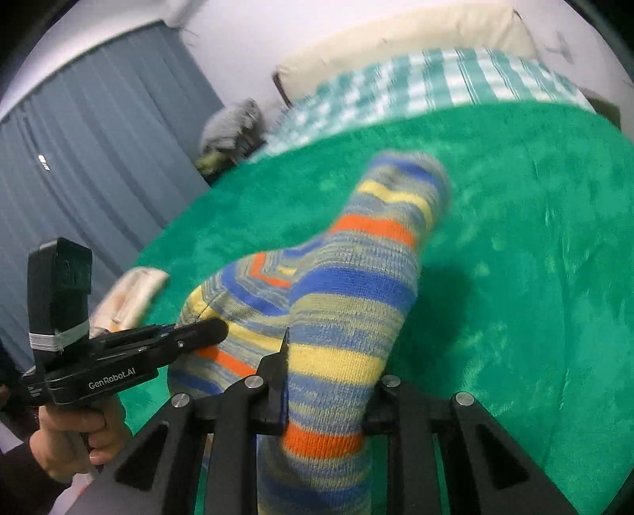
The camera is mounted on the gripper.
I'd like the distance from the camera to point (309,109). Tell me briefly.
Approximately 1179 millimetres.
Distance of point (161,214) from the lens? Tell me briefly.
Roughly 1586 millimetres.
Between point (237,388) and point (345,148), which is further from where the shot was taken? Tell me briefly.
Probably point (345,148).
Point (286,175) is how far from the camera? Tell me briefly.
The camera is 589 millimetres from point (286,175).
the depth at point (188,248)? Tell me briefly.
Point (188,248) sits about 547 millimetres away.
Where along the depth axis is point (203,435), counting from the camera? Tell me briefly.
Maybe 61 millimetres.
